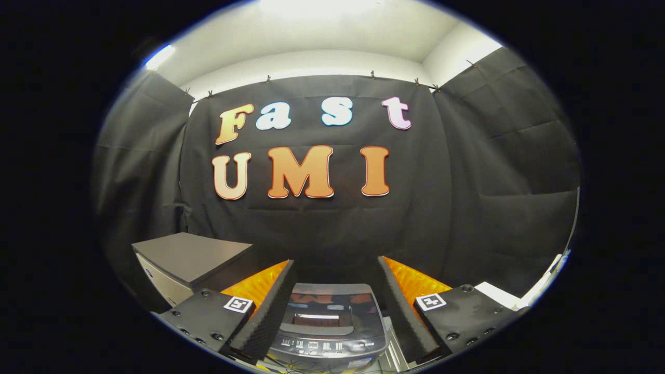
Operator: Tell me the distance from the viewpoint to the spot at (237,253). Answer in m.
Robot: The spot at (237,253) sits about 0.403 meters away.
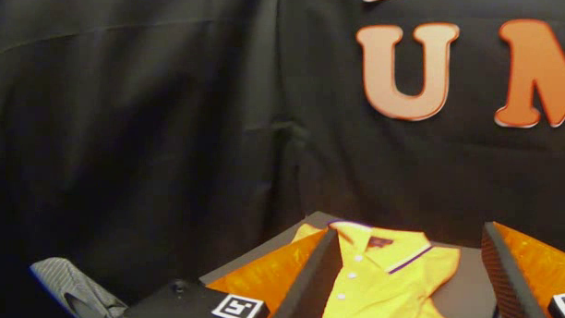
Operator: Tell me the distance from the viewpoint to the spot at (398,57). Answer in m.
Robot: The spot at (398,57) sits about 0.882 meters away.
